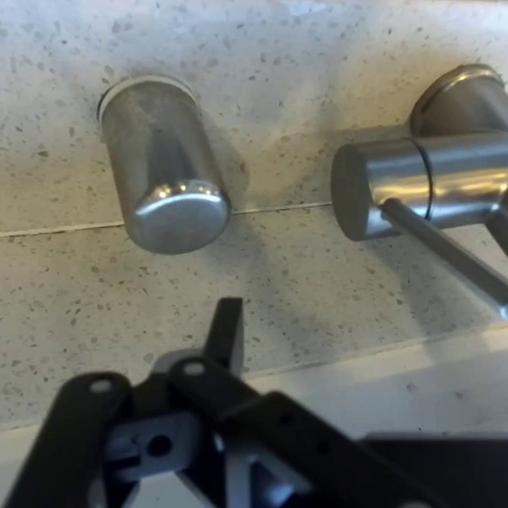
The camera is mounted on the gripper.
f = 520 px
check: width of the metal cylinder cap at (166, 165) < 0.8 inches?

No

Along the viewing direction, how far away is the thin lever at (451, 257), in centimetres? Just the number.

18.5

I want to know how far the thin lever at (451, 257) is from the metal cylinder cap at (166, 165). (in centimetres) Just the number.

11.1

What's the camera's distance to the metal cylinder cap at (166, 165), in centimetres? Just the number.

19.7

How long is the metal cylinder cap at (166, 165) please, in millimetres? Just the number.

79

